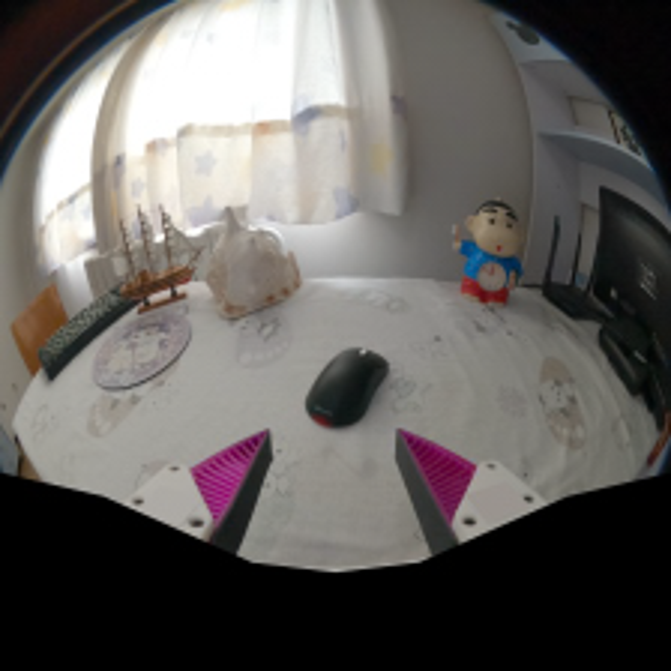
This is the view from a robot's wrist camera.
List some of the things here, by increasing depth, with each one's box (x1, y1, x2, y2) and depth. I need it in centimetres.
1. black computer mouse: [306, 347, 389, 428], 28.4 cm
2. round patterned placemat: [93, 312, 192, 389], 36.3 cm
3. large white seashell: [207, 207, 303, 318], 42.5 cm
4. wooden model sailing ship: [120, 207, 201, 312], 45.1 cm
5. cartoon boy figurine: [452, 201, 524, 306], 45.3 cm

